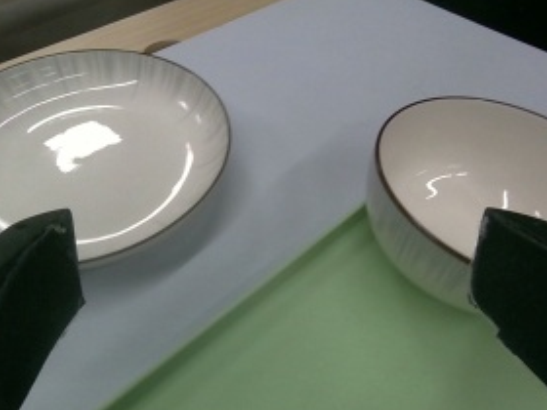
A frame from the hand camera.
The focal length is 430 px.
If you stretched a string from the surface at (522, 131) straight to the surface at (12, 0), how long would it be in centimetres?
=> 153 cm
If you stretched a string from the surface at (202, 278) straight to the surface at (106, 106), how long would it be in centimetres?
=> 15 cm
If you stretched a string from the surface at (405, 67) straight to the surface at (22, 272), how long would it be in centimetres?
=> 36 cm
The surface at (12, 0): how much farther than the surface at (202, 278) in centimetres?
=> 103 cm
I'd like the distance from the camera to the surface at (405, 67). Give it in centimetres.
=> 36 cm
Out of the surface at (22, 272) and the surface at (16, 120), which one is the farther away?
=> The surface at (16, 120)
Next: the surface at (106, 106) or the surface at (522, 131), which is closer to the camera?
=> The surface at (522, 131)
